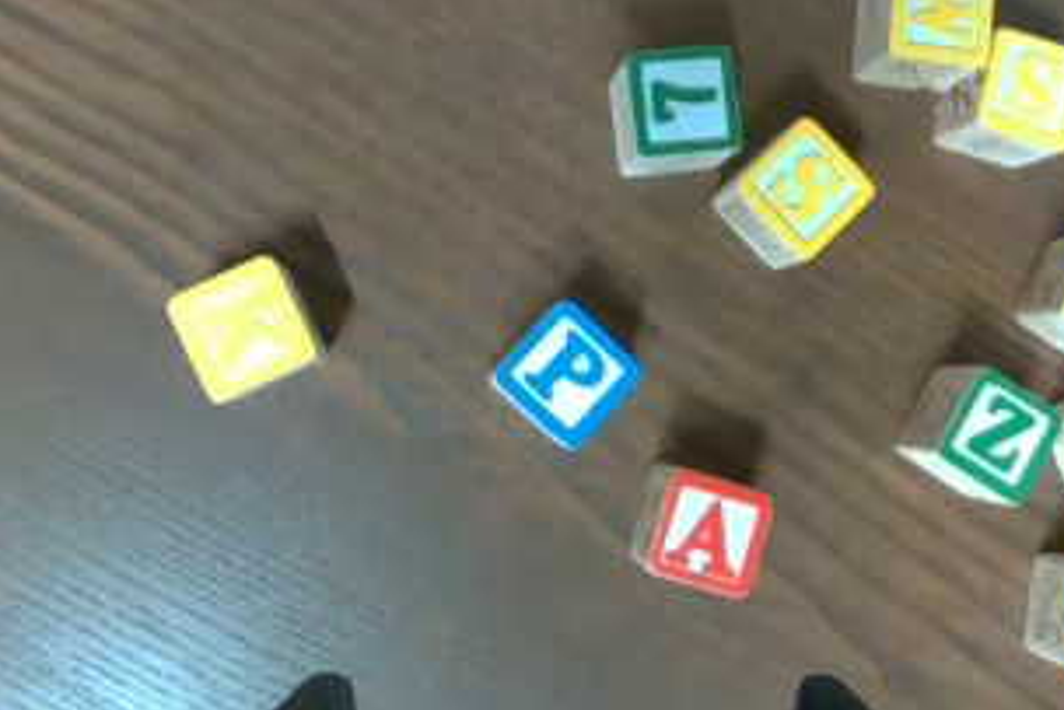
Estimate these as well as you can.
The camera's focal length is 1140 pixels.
If the robot picked up the blue block near 565,375, which horizontal direction would it need to carry it to reach the yellow block near 239,316?
left
Can you confirm whether the yellow block near 239,316 is narrower than 0.01 m? Reply YES or NO.
NO
Please say whether the blue block near 565,375 is narrow enough for gripper fingers that open to 0.02 m. Reply YES or NO.
NO
